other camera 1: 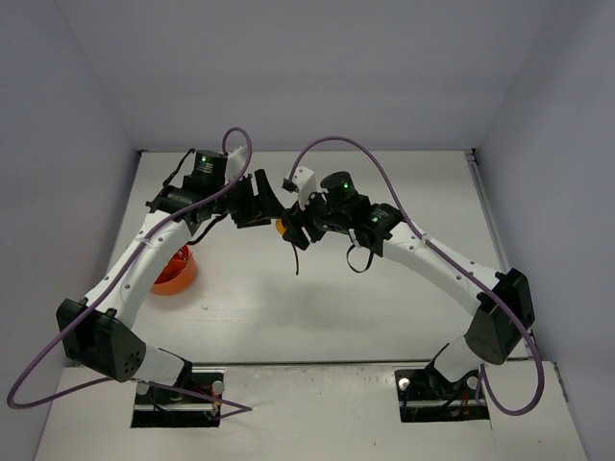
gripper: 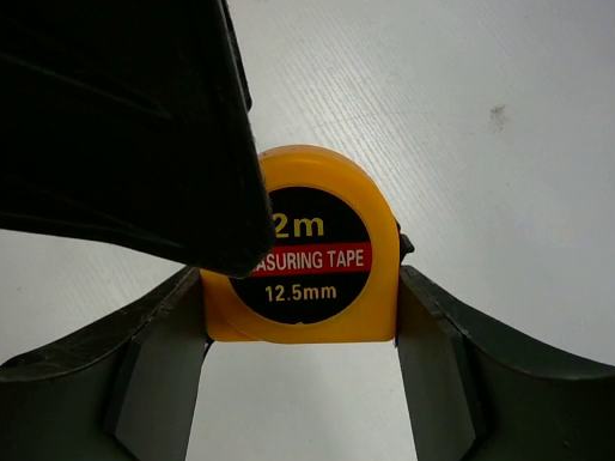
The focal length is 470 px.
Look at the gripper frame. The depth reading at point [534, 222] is 35.7 cm.
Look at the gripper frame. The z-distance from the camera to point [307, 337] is 13.5 cm.
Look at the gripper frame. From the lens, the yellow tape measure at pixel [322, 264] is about 12.8 cm away.
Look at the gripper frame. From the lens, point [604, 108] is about 36.5 cm away.
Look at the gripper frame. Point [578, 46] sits 37.2 cm from the camera.
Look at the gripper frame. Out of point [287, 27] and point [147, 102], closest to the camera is point [147, 102].
